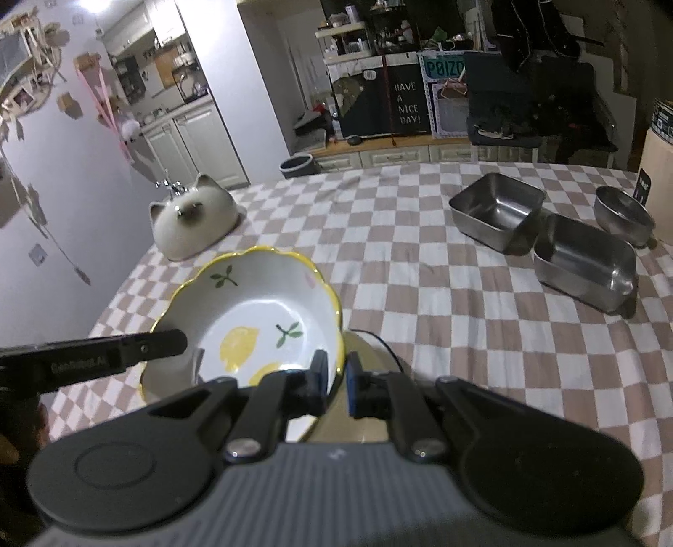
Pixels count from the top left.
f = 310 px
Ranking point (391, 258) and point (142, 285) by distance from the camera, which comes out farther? It's point (142, 285).
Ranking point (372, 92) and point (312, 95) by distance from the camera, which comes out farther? It's point (312, 95).
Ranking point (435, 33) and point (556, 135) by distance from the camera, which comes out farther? It's point (435, 33).
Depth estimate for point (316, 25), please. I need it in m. The depth is 1.67 m.
